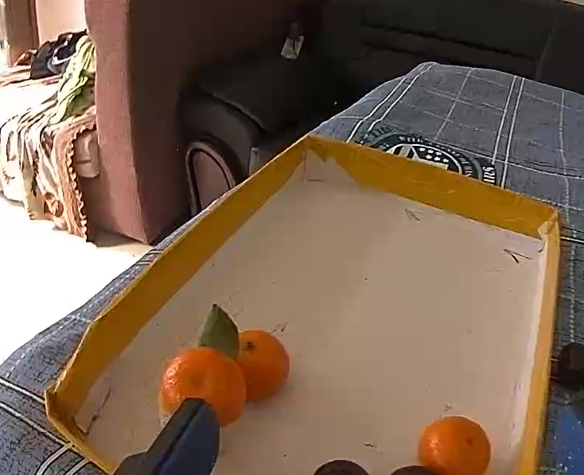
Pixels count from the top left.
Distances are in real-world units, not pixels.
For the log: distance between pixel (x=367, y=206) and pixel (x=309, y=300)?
approx. 4.9 in

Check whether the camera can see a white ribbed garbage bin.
no

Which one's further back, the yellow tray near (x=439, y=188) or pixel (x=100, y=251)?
pixel (x=100, y=251)

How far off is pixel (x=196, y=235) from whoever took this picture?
approx. 12.8 in

